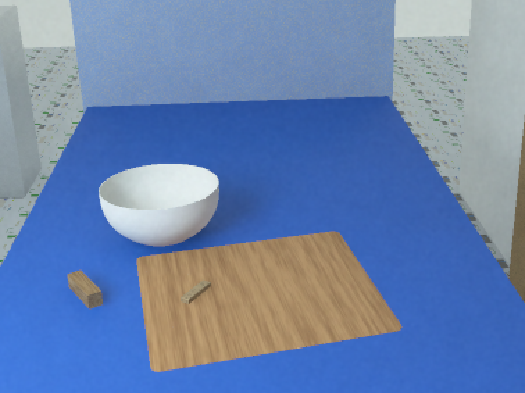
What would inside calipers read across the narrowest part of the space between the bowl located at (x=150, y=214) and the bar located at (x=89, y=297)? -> ~0.098 m
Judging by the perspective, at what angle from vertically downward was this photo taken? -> ~66 degrees
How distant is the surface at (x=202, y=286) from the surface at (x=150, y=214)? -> ~0.146 m
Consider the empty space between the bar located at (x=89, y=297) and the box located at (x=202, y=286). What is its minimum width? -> ~0.109 m
